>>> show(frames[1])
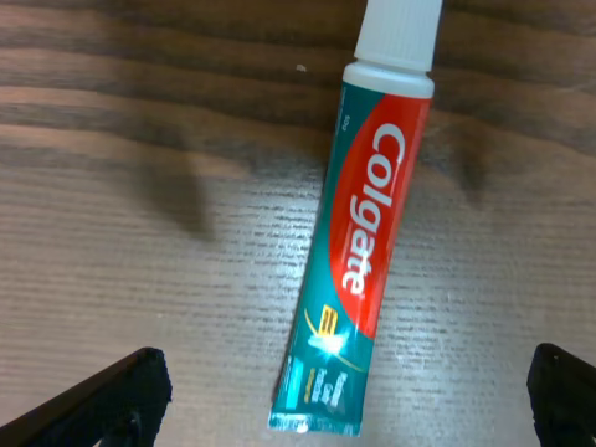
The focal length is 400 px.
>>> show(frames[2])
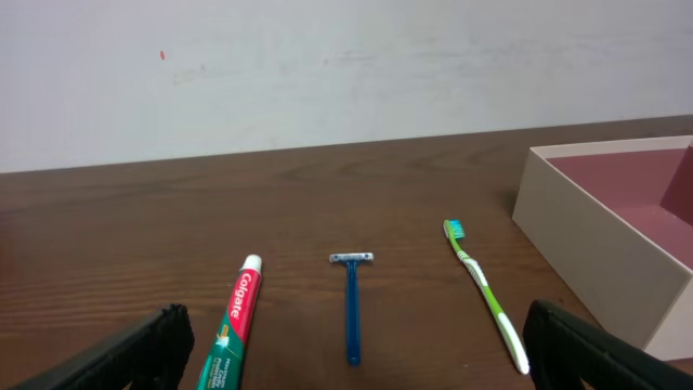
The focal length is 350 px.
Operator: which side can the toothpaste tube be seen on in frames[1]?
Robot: right
